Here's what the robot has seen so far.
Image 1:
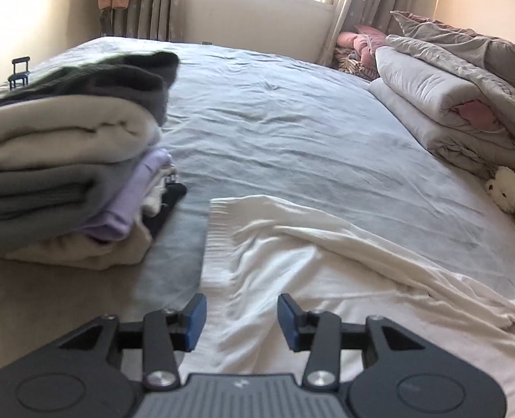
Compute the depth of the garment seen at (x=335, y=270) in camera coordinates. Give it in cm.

25.9

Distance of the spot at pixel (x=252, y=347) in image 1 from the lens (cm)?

18.2

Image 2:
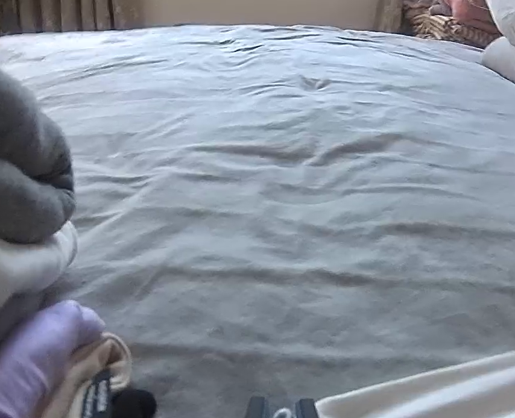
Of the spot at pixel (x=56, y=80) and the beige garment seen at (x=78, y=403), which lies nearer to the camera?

beige garment seen at (x=78, y=403)

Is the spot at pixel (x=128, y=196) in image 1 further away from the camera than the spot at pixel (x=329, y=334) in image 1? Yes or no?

Yes

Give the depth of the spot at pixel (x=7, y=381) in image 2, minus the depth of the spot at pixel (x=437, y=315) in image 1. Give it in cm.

-12.0

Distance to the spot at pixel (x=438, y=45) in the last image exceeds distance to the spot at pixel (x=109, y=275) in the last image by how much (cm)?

86.7

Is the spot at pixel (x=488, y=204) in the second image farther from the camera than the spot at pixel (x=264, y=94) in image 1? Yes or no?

No

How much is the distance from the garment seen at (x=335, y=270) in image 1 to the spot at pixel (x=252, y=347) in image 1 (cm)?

11.9

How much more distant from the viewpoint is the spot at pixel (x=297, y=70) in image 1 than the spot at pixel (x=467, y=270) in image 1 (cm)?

71.2

